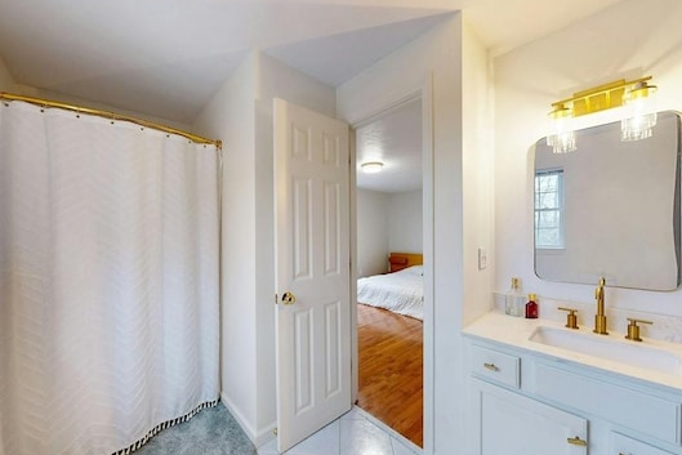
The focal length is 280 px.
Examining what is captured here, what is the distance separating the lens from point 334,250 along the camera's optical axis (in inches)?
75.9

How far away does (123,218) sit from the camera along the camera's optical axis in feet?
5.36

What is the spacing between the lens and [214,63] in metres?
1.83

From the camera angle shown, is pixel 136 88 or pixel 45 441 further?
pixel 136 88

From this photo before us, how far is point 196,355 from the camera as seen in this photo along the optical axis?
6.37 feet

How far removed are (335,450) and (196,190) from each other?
1925 mm

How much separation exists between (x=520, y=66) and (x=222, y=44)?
5.54 feet

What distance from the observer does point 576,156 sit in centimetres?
149

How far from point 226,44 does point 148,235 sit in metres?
1.24

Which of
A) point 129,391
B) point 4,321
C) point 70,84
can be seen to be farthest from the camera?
point 70,84

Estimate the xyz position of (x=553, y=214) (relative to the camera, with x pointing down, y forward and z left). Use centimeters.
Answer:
(-6, 155, -112)

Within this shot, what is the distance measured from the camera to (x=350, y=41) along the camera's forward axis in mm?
1650

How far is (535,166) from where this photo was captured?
1.60 metres

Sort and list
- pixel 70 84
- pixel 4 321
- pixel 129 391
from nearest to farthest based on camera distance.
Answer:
pixel 4 321 → pixel 129 391 → pixel 70 84

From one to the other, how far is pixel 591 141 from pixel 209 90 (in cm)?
240

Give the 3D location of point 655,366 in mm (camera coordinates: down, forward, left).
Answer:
(573, 1189, -1279)

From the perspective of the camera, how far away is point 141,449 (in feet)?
5.17

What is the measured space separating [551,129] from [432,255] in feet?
3.01

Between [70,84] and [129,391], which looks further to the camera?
[70,84]

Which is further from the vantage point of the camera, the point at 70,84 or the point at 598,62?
the point at 70,84

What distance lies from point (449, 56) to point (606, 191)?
1.01 m

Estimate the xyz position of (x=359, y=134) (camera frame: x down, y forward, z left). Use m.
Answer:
(-0.99, 3.10, -0.18)

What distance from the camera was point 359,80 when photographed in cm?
196
